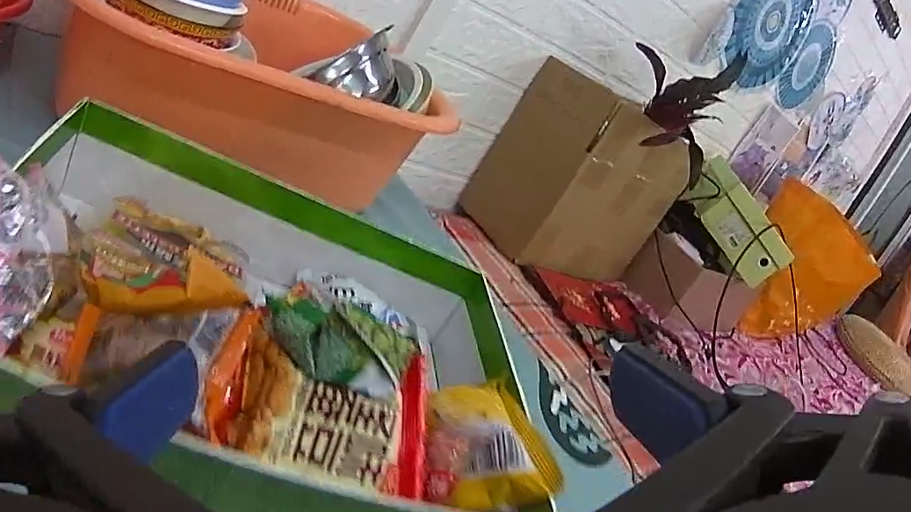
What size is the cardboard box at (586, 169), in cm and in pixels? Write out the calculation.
Real span ≈ 24.3 cm
Endpoints: (527, 263), (630, 100)
Span in pixels = sqrt((630 - 527)^2 + (263 - 100)^2) = 193 px
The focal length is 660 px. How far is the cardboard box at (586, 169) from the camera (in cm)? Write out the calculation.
Distance from the camera = focal length * real span / span in pixels = 660 * 24.3 / 193 = 83.1 cm
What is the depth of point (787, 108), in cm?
120.4
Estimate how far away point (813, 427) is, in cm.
7.5
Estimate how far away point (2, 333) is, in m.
0.203
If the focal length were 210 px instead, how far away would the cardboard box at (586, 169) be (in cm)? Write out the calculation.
Distance from the camera = focal length * real span / span in pixels = 210 * 24.3 / 193 = 26.4 cm
